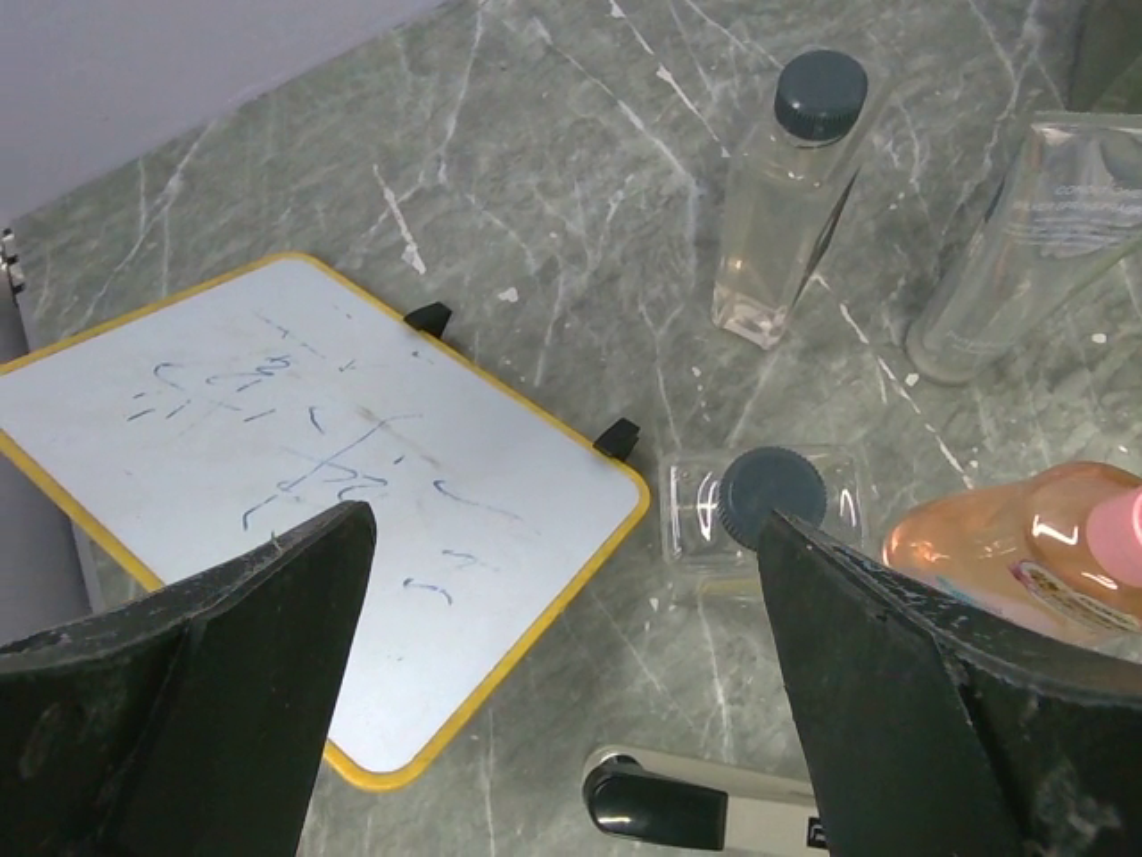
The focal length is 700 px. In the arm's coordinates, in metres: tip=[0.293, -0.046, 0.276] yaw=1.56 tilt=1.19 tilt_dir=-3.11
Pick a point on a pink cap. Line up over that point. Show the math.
Pink cap: at (1116, 518)
Spot straight below the gripper: (634, 612)
Gap right in the picture ≈ 0.155 m
Gap up in the picture ≈ 0.013 m
Picture right, in the arm's axes = (cos(yaw), sin(yaw)) = (cos(1.56), sin(1.56)) = (0.011, 1.000)
Picture up, in the arm's axes = (-sin(yaw), cos(yaw)) = (-1.000, 0.011)
Move = gap right × picture right + gap up × picture up = 0.155 × (0.011, 1.000) + 0.013 × (-1.000, 0.011) = (-0.011, 0.155) m
New position = tip + move = (0.293, -0.046) + (-0.011, 0.155) = (0.282, 0.109) m
Distance to move = √((-0.011)² + 0.155²) = 0.155 m
Lined up before moving (within 0.02 m)? 0.155 ≥ 0.02, so no
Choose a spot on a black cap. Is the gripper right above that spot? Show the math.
Black cap: at (823, 88)
Spot straight below the gripper: (634, 612)
Gap right in the picture ≈ 0.091 m
Gap up in the picture ≈ 0.191 m
Picture right, in the arm's axes = (cos(yaw), sin(yaw)) = (cos(1.56), sin(1.56)) = (0.011, 1.000)
Picture up, in the arm's axes = (-sin(yaw), cos(yaw)) = (-1.000, 0.011)
Move = gap right × picture right + gap up × picture up = 0.091 × (0.011, 1.000) + 0.191 × (-1.000, 0.011) = (-0.190, 0.093) m
New position = tip + move = (0.293, -0.046) + (-0.190, 0.093) = (0.103, 0.047) m
Distance to move = √((-0.190)² + 0.093²) = 0.212 m
Lined up (within 0.02 m)? 0.212 ≥ 0.02, so no
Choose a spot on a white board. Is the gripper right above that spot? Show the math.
White board: at (272, 397)
Spot straight below the gripper: (634, 612)
Gap right in the picture ≈ -0.188 m
Gap up in the picture ≈ 0.108 m
Picture right, in the arm's axes = (cos(yaw), sin(yaw)) = (cos(1.56), sin(1.56)) = (0.011, 1.000)
Picture up, in the arm's axes = (-sin(yaw), cos(yaw)) = (-1.000, 0.011)
Move = gap right × picture right + gap up × picture up = -0.188 × (0.011, 1.000) + 0.108 × (-1.000, 0.011) = (-0.110, -0.187) m
New position = tip + move = (0.293, -0.046) + (-0.110, -0.187) = (0.183, -0.233) m
Distance to move = √((-0.110)² + (-0.187)²) = 0.217 m
Lined up (within 0.02 m)? 0.217 ≥ 0.02, so no
